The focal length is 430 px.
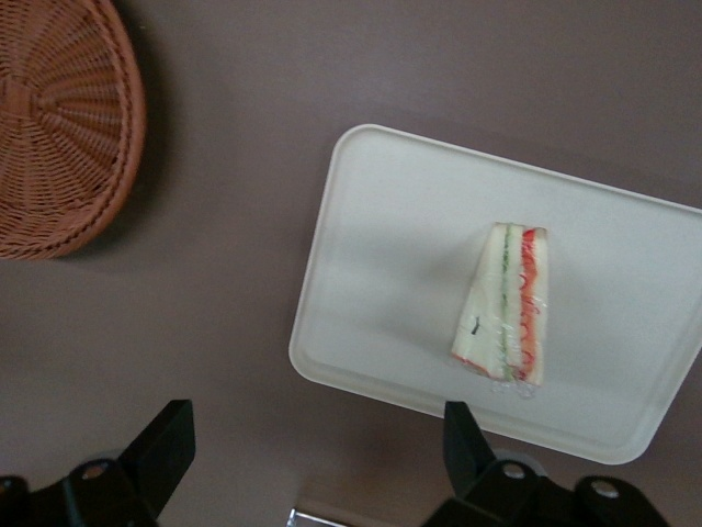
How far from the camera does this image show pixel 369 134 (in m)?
0.386

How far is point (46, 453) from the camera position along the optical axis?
21.00 inches

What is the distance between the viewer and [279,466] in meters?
0.497

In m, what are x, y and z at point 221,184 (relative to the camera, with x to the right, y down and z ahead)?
(-0.130, -0.082, 0.416)

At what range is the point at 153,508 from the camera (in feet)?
0.390

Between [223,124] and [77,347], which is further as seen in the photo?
[77,347]

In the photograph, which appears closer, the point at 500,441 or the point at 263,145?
the point at 263,145

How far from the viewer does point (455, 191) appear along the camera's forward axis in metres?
0.391

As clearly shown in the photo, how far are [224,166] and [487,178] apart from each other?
248 mm

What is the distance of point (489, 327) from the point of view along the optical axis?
1.282 ft

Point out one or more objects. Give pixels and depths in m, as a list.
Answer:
- round reddish-brown woven wicker basket (60,121): 0.405 m

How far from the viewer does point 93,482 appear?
100 millimetres

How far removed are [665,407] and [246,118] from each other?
0.493 metres

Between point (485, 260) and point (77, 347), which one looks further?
point (77, 347)

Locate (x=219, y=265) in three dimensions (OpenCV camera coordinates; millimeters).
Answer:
(-138, -4, 439)

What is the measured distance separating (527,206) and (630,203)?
88 mm

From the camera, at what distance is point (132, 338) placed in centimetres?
47.4
